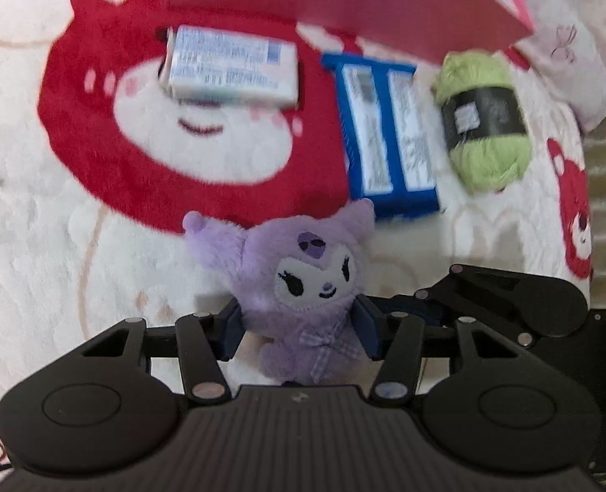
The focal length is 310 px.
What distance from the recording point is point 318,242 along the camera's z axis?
13.0 cm

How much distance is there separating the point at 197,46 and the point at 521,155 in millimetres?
252

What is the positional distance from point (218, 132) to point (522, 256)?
33.3 centimetres

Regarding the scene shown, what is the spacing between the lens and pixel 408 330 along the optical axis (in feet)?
0.29

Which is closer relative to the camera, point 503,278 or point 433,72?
point 503,278

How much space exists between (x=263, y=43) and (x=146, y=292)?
0.16 m

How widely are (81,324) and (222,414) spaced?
121mm

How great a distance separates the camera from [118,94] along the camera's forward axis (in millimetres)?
143

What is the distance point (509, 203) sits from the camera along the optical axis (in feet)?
0.92

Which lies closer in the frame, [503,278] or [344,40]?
[503,278]

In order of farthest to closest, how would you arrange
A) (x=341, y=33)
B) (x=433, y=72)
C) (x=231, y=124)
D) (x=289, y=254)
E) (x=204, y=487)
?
(x=433, y=72)
(x=341, y=33)
(x=231, y=124)
(x=289, y=254)
(x=204, y=487)

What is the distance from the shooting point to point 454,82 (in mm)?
209

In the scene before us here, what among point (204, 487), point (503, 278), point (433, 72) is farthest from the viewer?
point (433, 72)

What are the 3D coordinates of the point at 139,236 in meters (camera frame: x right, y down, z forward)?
(-0.087, -0.004, 0.148)

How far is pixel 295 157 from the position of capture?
0.19 m

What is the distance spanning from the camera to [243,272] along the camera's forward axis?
0.13 meters

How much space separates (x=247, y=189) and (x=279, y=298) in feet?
0.26

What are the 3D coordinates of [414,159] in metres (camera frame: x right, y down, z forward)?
(0.082, -0.063, 0.210)

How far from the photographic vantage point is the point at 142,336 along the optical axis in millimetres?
81

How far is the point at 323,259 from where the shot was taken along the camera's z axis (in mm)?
127

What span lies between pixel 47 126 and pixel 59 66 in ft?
0.14

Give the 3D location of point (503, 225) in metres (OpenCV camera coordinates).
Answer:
(0.210, -0.019, 0.273)
